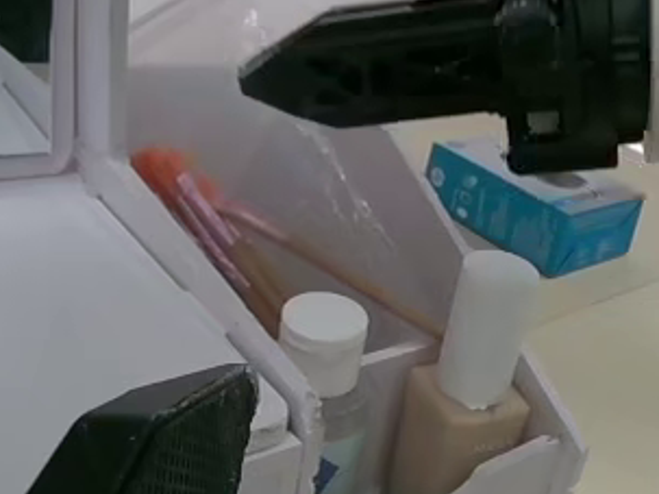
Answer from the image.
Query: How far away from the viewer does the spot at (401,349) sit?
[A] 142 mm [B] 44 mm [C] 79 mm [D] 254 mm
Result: [D]
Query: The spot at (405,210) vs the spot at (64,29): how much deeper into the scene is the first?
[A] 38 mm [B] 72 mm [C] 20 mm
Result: [B]
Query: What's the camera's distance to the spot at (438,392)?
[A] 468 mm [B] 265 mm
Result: [B]
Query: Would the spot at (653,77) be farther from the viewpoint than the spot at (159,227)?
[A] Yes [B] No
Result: [B]
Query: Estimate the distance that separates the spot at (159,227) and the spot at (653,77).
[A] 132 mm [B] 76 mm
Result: [A]
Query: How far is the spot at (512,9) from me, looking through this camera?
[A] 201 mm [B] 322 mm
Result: [A]
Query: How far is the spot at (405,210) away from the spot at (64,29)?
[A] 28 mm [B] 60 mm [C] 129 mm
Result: [C]
